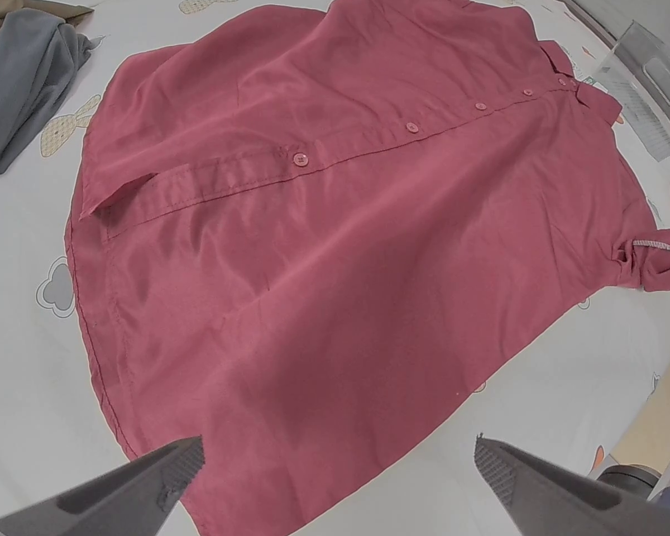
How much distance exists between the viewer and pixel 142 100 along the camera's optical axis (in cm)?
20.5

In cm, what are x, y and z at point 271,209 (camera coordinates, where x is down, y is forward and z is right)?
(-4.2, 20.2, -4.5)

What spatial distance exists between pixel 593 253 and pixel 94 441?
437mm

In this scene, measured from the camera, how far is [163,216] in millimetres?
186

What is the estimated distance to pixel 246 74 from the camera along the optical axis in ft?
0.764

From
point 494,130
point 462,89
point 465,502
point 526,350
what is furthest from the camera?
point 462,89

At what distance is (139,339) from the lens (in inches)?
6.34

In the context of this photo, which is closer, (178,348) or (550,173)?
(178,348)

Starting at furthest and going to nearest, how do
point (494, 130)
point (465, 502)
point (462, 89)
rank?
point (462, 89) → point (494, 130) → point (465, 502)

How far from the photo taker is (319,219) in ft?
0.670

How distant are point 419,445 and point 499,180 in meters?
0.222

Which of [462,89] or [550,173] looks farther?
[462,89]

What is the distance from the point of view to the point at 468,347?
18.3 centimetres

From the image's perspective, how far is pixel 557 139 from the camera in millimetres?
267

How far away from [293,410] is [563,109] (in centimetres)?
44.2

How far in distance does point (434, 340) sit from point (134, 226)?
8.80 inches

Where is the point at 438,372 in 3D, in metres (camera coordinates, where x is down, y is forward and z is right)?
(0.067, 0.175, 0.068)

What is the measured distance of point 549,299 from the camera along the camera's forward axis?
0.202 metres

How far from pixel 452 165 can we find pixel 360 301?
0.449 feet

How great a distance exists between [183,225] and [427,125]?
22.2 cm

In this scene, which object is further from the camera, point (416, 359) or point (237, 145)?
point (237, 145)

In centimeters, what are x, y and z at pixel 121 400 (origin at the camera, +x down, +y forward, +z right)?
(8.1, 14.6, -13.6)

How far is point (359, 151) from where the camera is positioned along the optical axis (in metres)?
0.226
